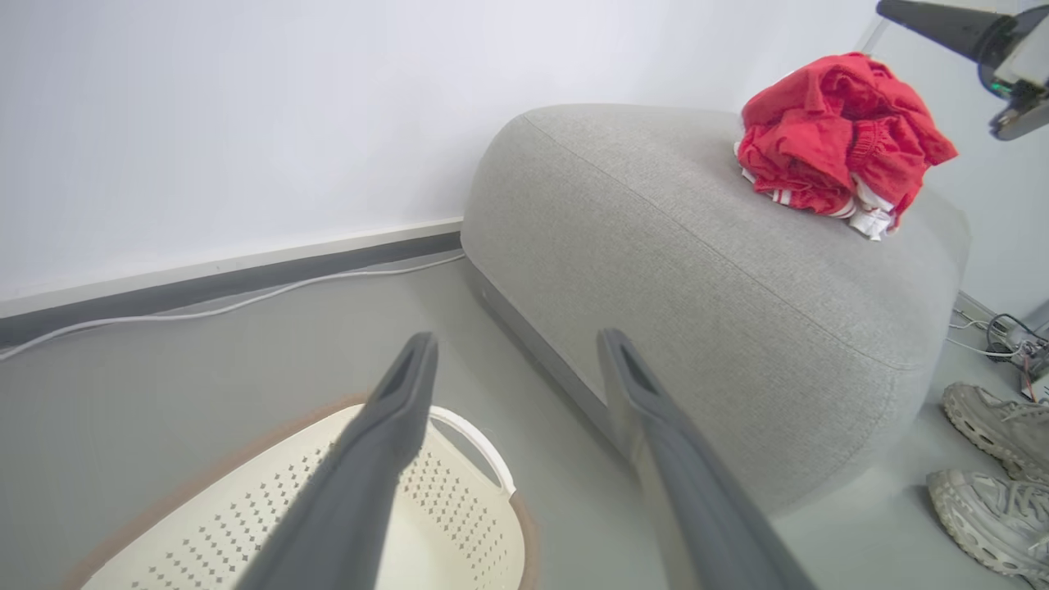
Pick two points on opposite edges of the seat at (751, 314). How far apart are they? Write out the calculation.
Real span ≈ 56.8 cm
Edges: (466, 212), (931, 380)
Span in pixels = √((931 - 466)² + (380 - 212)²) = 494 px
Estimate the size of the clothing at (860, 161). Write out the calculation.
Real span ≈ 18.8 cm
Edges: (769, 87), (912, 203)
Span in pixels = √((912 - 769)² + (203 - 87)²) = 184 px
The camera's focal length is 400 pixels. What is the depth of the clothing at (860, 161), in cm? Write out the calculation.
Depth = focal length · real span / span in pixels = 400 · 18.8 / 184 = 40.9 cm
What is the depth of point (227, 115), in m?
0.456
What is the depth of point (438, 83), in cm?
58.8
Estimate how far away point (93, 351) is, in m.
0.460
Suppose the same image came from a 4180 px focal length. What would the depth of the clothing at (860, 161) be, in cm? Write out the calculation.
Depth = focal length · real span / span in pixels = 4180 · 18.8 / 184 = 427.1 cm
